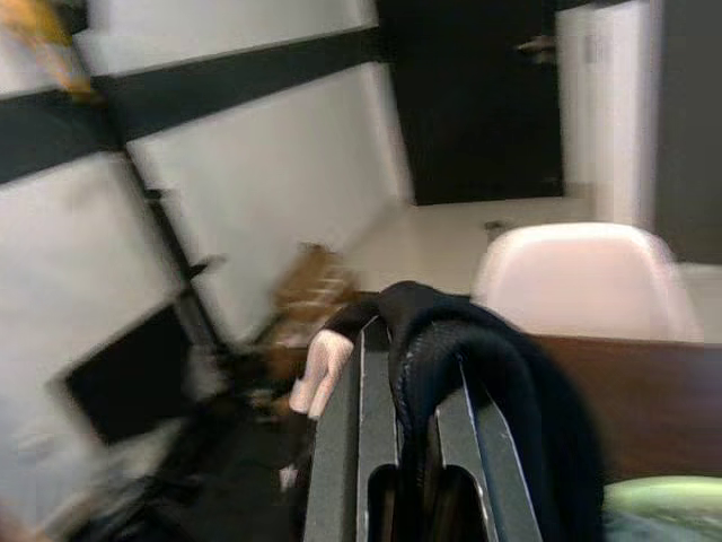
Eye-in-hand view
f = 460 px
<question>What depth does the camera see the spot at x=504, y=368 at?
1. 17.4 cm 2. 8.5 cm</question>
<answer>2.</answer>
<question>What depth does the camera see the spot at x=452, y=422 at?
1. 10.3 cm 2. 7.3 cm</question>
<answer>2.</answer>
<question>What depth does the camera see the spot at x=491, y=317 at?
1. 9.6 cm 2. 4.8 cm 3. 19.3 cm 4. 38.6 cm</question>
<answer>1.</answer>
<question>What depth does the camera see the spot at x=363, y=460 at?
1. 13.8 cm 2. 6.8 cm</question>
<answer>2.</answer>
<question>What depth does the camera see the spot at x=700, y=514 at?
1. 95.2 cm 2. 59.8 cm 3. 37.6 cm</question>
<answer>3.</answer>
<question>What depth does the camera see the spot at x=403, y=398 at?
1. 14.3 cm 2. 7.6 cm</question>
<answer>2.</answer>
